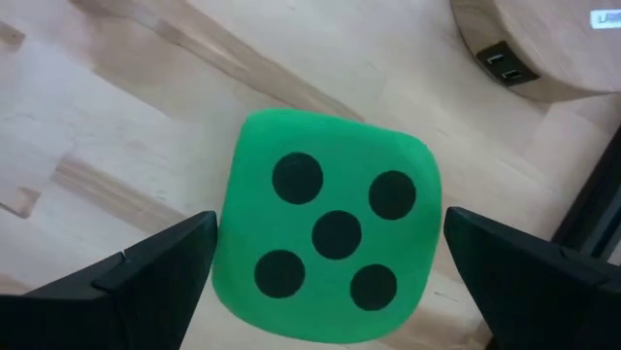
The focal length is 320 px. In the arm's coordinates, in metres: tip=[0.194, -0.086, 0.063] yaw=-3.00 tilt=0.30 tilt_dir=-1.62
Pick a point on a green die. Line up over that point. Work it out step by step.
Green die: at (333, 210)
Spot straight below the gripper: (339, 227)
Gap right in the picture ≈ -0.002 m
Gap up in the picture ≈ 0.006 m
Picture right, in the arm's axes = (cos(yaw), sin(yaw)) = (cos(-3.00), sin(-3.00)) = (-0.990, -0.141)
Picture up, in the arm's axes = (-sin(yaw), cos(yaw)) = (0.141, -0.990)
Move = gap right * picture right + gap up * picture up = -0.002 * (-0.990, -0.141) + 0.006 * (0.141, -0.990) = (0.003, -0.006) m
Target = tip + move = (0.194, -0.086) + (0.003, -0.006) = (0.197, -0.092) m
Length of the move = sqrt(0.003^2 + (-0.006)^2) = 0.007 m
Lined up already (within 0.02 m)? 0.007 < 0.02, so yes
